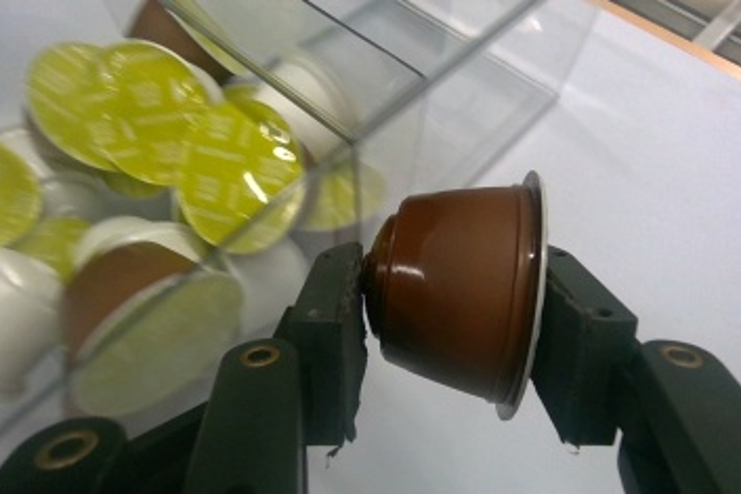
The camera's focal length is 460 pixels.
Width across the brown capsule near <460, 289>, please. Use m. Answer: ~0.035 m
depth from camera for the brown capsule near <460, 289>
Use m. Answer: ~0.085 m
